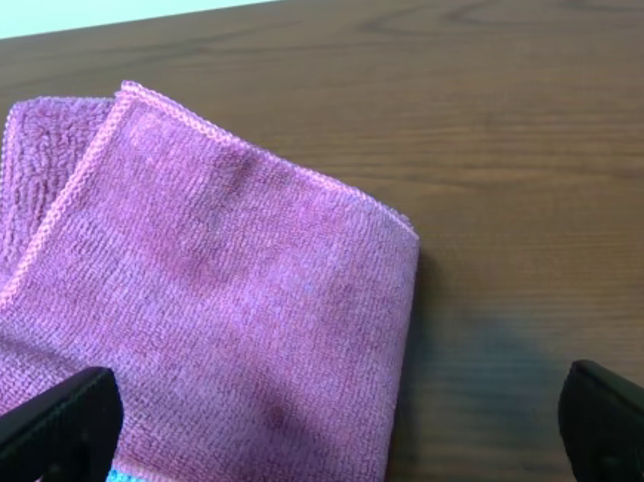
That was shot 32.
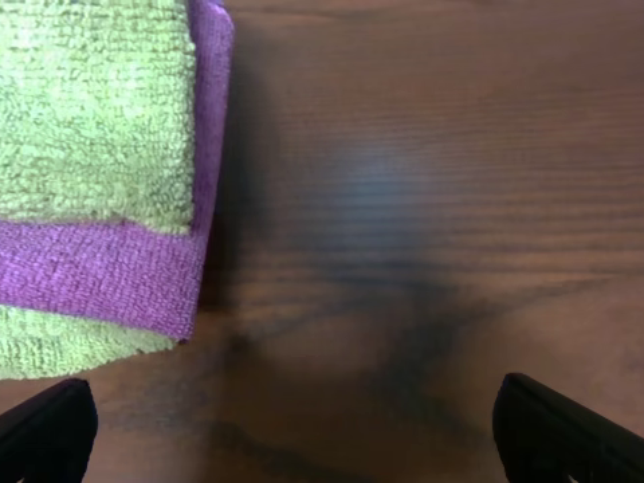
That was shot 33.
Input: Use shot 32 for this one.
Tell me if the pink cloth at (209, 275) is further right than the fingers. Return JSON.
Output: {"result": false}
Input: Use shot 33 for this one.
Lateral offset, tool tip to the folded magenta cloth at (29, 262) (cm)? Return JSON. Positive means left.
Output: {"left_cm": 7.3}
